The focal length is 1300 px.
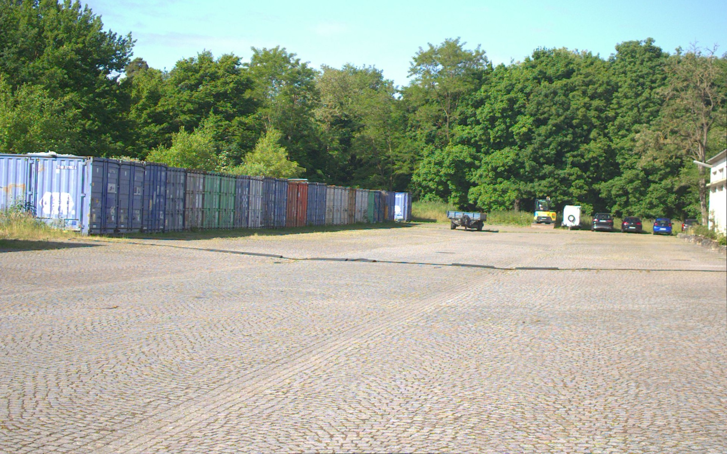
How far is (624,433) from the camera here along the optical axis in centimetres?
921

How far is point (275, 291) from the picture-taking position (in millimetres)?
21930

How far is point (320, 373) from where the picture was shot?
12359 mm

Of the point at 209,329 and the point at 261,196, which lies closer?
the point at 209,329

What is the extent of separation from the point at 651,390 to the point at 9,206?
3429 centimetres

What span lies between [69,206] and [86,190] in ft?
2.50

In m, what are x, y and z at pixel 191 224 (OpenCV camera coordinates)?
(-6.71, 0.10, 51.47)

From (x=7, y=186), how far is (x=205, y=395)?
33.6m

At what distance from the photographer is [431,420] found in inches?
372

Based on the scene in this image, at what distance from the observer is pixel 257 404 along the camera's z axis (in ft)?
33.9

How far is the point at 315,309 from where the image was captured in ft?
62.3

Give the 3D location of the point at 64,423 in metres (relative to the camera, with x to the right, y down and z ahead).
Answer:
(-2.06, 1.39, 9.01)

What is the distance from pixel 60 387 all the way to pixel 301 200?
2324 inches

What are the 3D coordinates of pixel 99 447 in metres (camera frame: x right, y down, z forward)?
(-1.69, 1.44, 8.37)

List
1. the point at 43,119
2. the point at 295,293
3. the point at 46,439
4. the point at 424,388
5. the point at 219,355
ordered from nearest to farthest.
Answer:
the point at 46,439
the point at 424,388
the point at 219,355
the point at 295,293
the point at 43,119

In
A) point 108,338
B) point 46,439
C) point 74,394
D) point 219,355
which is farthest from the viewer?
point 108,338

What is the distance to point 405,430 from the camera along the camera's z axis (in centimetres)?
918

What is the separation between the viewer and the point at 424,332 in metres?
16.4

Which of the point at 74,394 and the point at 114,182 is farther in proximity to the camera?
the point at 114,182

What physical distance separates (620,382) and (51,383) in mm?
5073

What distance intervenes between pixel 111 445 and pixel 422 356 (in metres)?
5.63

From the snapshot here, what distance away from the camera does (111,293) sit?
20.4 meters

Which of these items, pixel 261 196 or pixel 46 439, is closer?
pixel 46 439
